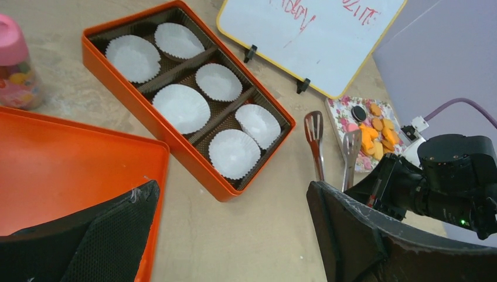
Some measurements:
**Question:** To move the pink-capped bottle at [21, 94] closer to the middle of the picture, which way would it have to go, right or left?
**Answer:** Right

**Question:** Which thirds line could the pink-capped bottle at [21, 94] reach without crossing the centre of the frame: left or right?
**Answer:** Left

